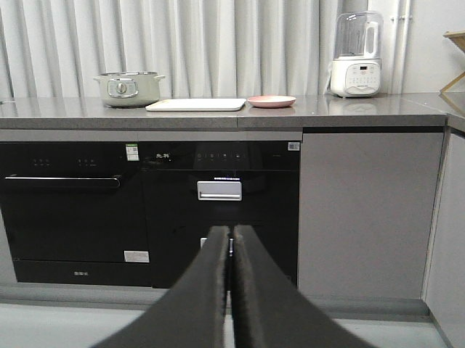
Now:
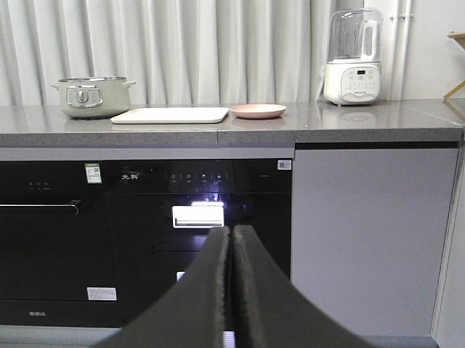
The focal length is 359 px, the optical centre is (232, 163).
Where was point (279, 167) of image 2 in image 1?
[289, 148]
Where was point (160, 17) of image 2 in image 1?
[185, 18]
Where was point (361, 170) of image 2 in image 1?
[359, 150]
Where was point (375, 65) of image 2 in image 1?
[376, 62]
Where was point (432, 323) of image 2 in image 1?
[422, 287]
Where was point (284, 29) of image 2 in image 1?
[295, 29]
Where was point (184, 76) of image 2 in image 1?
[205, 71]
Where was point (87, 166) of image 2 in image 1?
[127, 146]
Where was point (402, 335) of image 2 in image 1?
[395, 297]
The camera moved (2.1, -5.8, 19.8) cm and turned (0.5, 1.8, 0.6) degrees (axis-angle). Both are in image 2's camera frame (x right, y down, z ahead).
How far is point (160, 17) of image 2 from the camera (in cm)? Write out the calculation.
In image 1: (185, 18)
Lens distortion: small
With the camera's turn undone = (185, 18) rotated by (-0.5, -1.8, -0.6) degrees = (172, 22)
Parallax in x = 172 − 160 = 12 px
Pixels from centre = 172 − 232 = -60 px
Depth = (focal length × move right − pixels from centre × move ahead) / parallax = (359 × 2.1 − (-60) × 19.8) / 12 = (753.9 − (-1188)) / 12 = 1941.9 / 12 = 161.8 cm
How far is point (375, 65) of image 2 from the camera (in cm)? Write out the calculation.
In image 1: (376, 62)
Lens distortion: small
With the camera's turn undone = (376, 62) rotated by (-0.5, -1.8, -0.6) degrees = (362, 65)
Parallax in x = 362 − 375 = -13 px
Pixels from centre = 362 − 232 = 130 px
Depth = (focal length × move right − pixels from centre × move ahead) / parallax = (359 × 2.1 − 130 × 19.8) / (-13) = (753.9 − 2574) / (-13) = -1820.1 / (-13) = 140.0 cm
